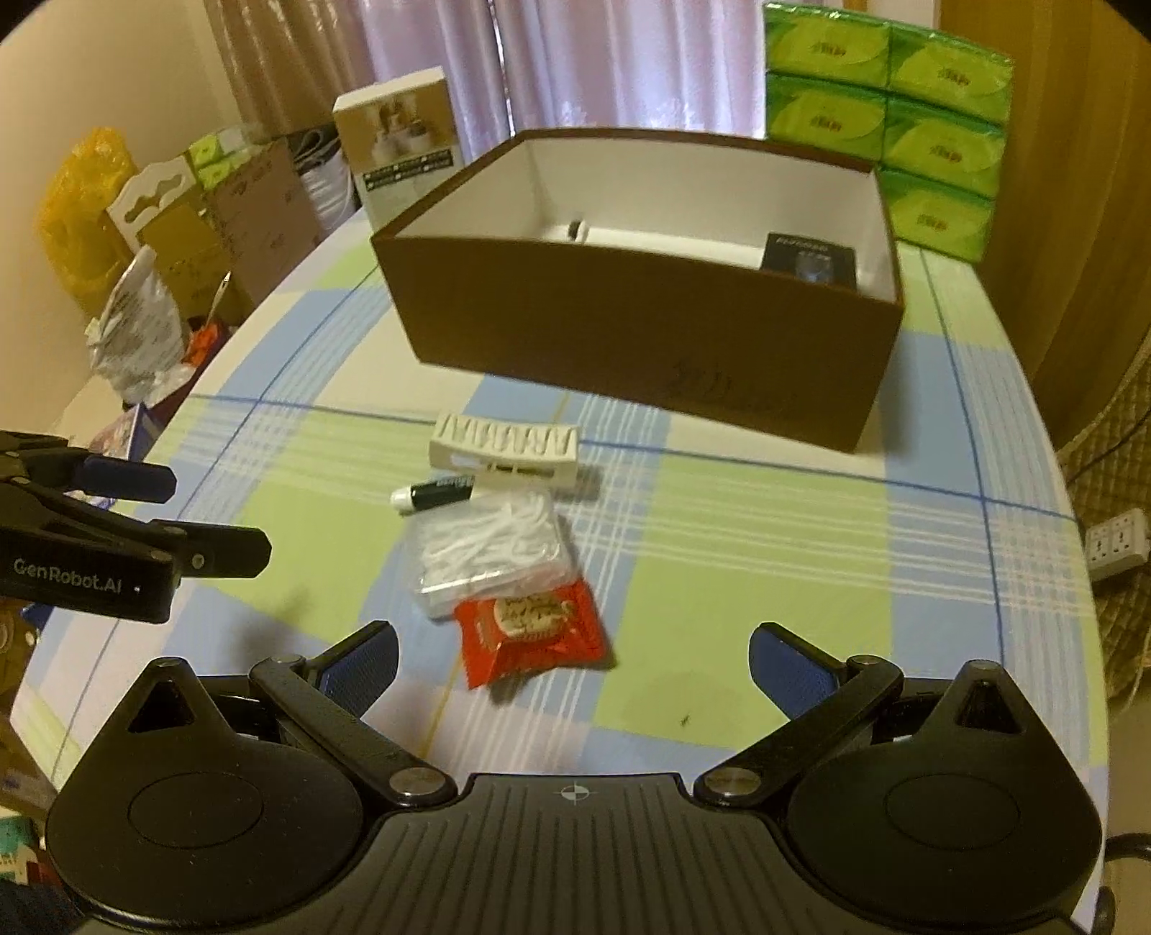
Estimate the camera's range to the box seen at [593, 261]. Approximately 278 millimeters.
Could you tell me whether the red candy packet would fit into a gap 50 millimeters wide? True or false? true
What's the length of the vector from the red candy packet seen at [553, 628] to the box seen at [593, 261]? approx 195 millimeters
Can you estimate how long the red candy packet is? About 68 millimeters.
